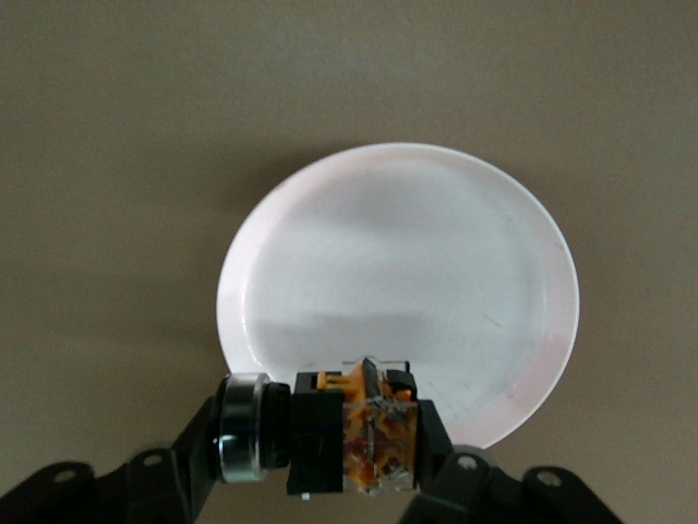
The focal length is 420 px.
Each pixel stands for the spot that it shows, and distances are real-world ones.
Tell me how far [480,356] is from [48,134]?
257 mm

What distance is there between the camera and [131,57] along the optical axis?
0.646ft

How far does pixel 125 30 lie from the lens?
0.193 m

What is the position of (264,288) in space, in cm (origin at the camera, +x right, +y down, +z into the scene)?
(-4.7, 1.4, 23.0)

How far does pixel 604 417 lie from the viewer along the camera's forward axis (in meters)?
0.255

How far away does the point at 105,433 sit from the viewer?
0.886ft

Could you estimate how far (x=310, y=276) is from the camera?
23.0cm

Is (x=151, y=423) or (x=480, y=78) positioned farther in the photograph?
(x=151, y=423)

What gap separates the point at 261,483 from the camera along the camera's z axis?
279mm

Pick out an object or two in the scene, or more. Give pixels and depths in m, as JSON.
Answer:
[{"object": "switch", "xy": [371, 435], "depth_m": 0.137}, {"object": "plate", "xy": [397, 295], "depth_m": 0.232}]

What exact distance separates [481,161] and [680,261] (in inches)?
5.04

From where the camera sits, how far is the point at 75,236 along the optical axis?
0.227 m

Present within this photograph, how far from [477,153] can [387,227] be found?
57mm

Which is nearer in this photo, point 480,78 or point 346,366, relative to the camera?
point 346,366

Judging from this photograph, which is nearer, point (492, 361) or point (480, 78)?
point (480, 78)

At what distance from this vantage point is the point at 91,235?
22.6cm

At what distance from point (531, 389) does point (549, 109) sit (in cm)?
14.7

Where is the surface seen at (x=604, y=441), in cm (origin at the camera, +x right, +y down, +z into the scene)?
(15.8, 11.1, 26.1)
